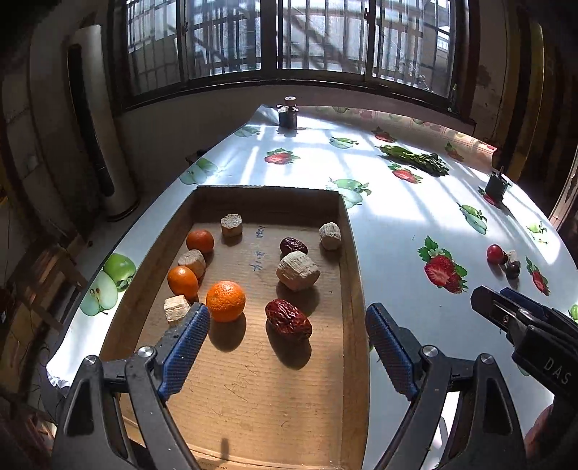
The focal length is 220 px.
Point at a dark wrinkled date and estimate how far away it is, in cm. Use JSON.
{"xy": [288, 320], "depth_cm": 16.5}
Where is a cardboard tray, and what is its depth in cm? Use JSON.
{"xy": [259, 400], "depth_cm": 13.8}
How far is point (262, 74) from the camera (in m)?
1.118
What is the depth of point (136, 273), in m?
0.180
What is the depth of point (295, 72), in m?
1.089
